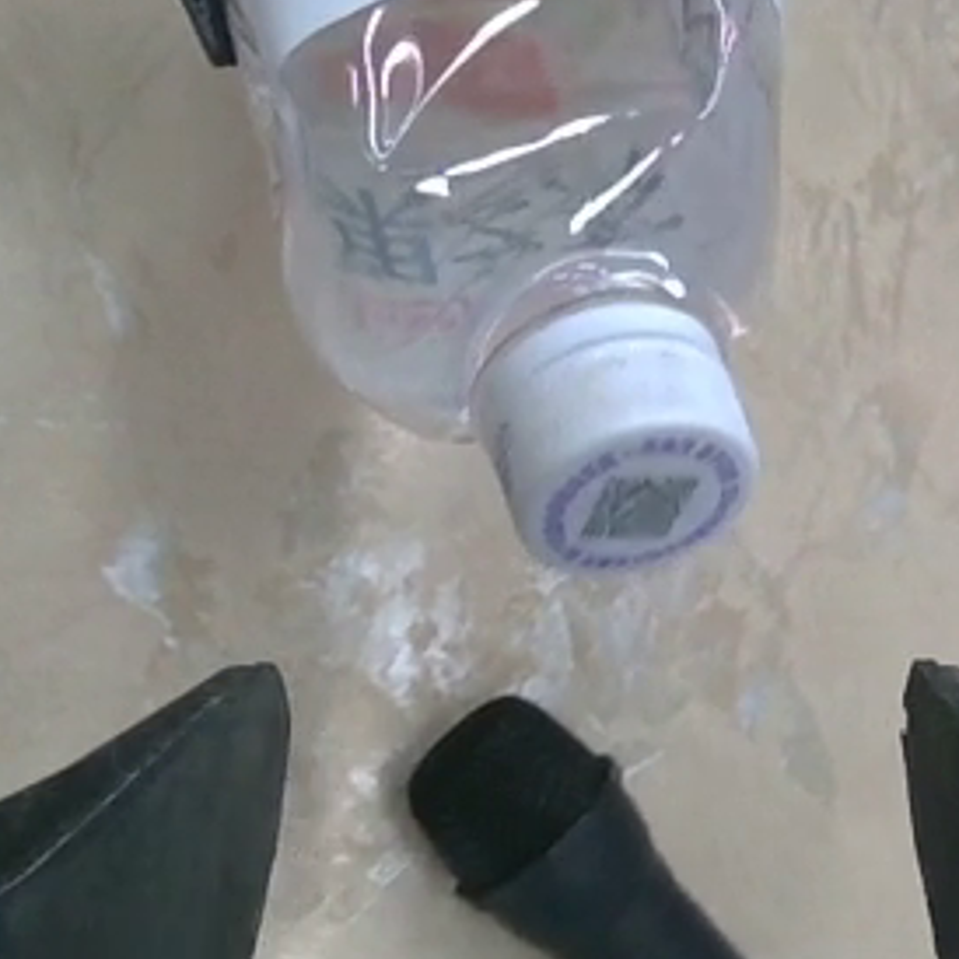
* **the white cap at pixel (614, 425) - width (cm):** 2.8
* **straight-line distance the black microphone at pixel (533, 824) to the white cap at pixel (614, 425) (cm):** 18.8
